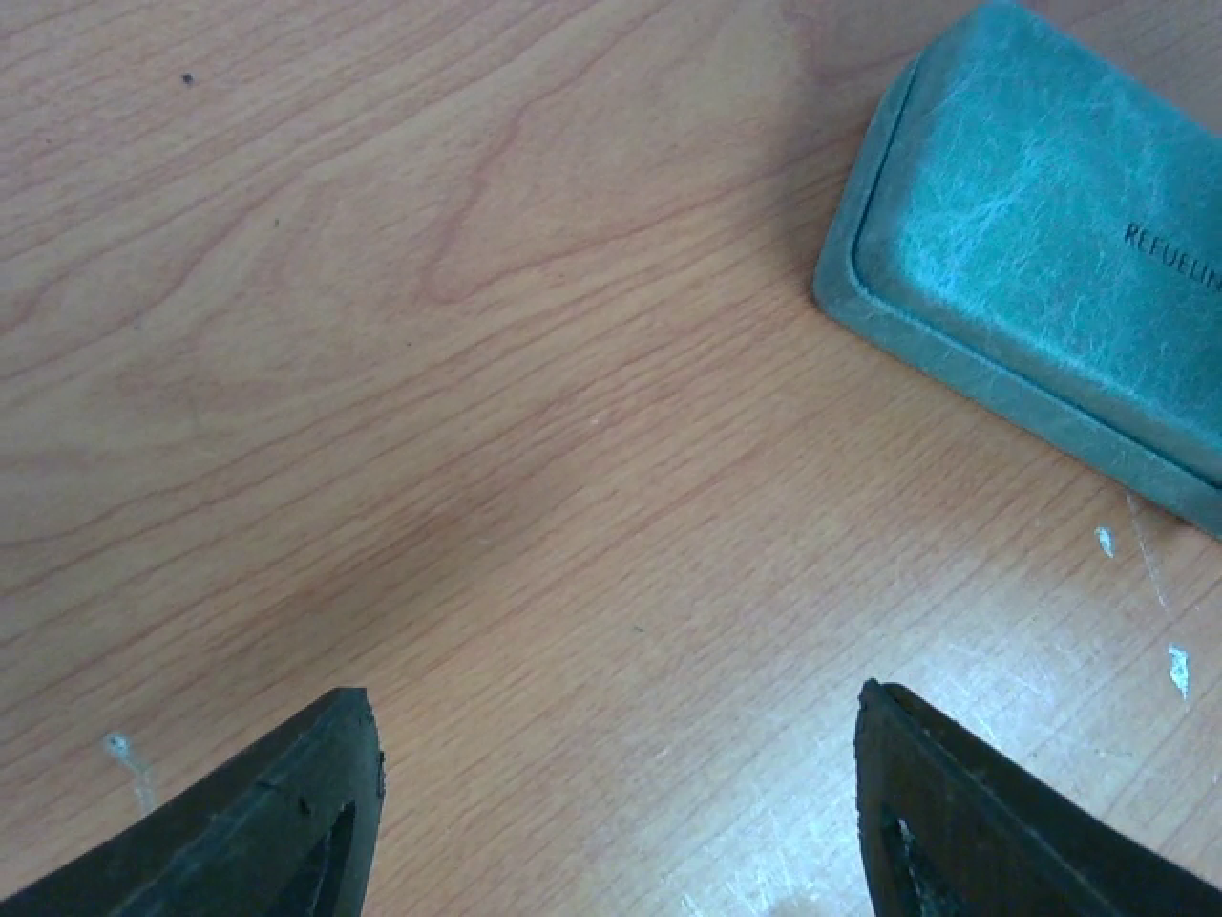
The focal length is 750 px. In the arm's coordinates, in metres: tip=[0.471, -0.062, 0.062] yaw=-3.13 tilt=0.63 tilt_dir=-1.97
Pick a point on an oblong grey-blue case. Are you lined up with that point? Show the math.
Oblong grey-blue case: at (1024, 239)
Spot straight below the gripper: (543, 679)
Gap right in the image ≈ 0.091 m
Gap up in the image ≈ 0.086 m
Image right, in the arm's axes = (cos(yaw), sin(yaw)) = (cos(-3.13), sin(-3.13)) = (-1.000, -0.012)
Image up, in the arm's axes = (-sin(yaw), cos(yaw)) = (0.012, -1.000)
Move = gap right × image right + gap up × image up = 0.091 × (-1.000, -0.012) + 0.086 × (0.012, -1.000) = (-0.090, -0.087) m
Target = tip + move = (0.471, -0.062) + (-0.090, -0.087) = (0.381, -0.149) m
Length of the move = √((-0.090)² + (-0.087)²) = 0.125 m
Lined up (within 0.02 m)? 0.125 ≥ 0.02, so no
